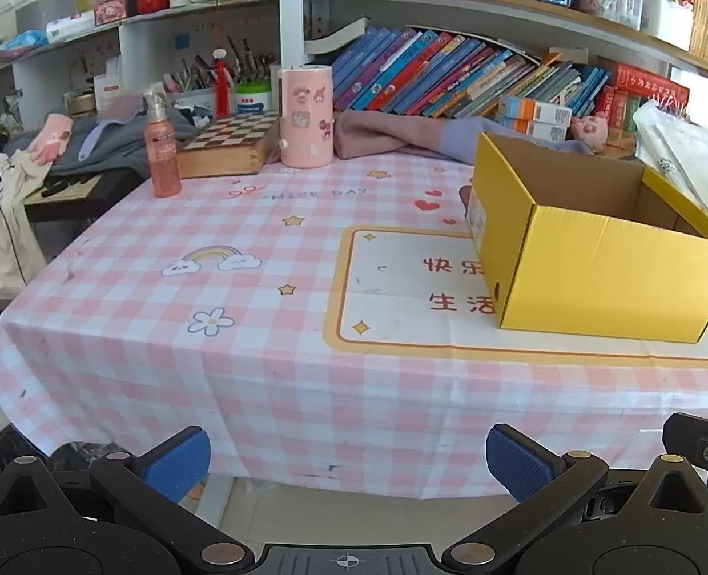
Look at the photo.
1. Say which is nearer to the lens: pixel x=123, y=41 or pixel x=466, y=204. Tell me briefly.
Closer: pixel x=466, y=204
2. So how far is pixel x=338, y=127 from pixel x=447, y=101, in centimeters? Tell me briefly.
Somewhere around 25.9 cm.
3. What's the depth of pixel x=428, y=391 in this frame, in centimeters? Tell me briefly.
The depth is 31.4 cm.
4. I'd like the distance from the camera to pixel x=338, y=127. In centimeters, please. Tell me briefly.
72.8 cm or so.
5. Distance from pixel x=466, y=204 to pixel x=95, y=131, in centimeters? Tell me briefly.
Somewhere around 69.0 cm.
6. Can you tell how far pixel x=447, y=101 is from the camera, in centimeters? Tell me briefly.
I'd estimate 81.9 cm.
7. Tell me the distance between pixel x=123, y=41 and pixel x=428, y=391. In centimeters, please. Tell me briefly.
Looks like 97.9 cm.
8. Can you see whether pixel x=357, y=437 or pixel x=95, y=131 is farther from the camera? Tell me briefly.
Pixel x=95, y=131 is deeper.
